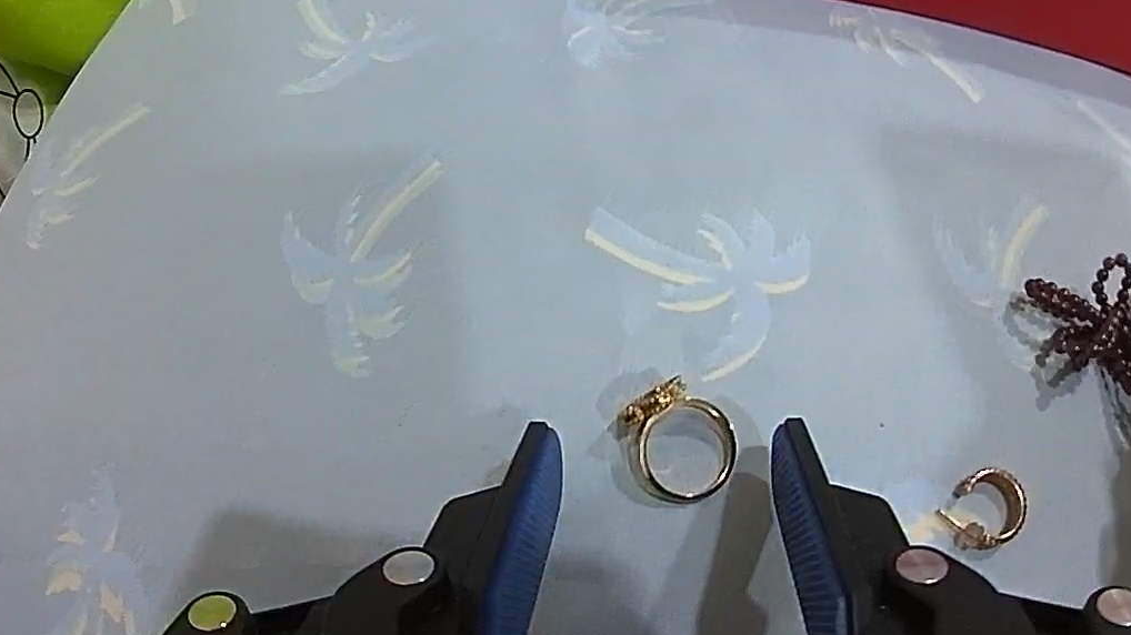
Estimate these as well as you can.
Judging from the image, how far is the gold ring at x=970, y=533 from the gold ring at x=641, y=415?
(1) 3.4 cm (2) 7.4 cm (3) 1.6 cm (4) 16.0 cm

2

